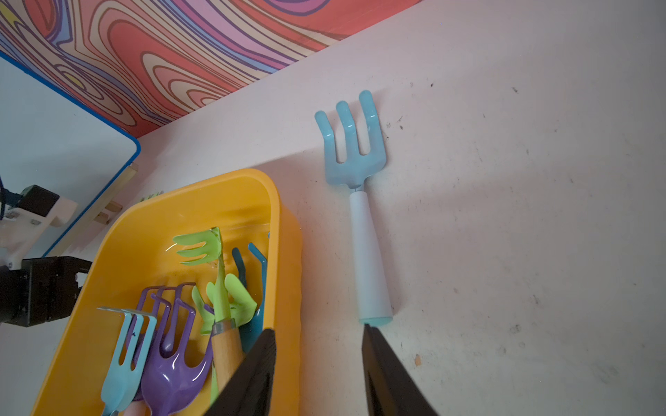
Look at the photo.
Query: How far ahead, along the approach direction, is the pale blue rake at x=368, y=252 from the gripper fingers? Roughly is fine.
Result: The pale blue rake at x=368, y=252: 9 centimeters.
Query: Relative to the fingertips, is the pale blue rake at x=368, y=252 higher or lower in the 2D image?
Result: The pale blue rake at x=368, y=252 is higher in the 2D image.
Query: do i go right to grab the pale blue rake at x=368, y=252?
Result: yes
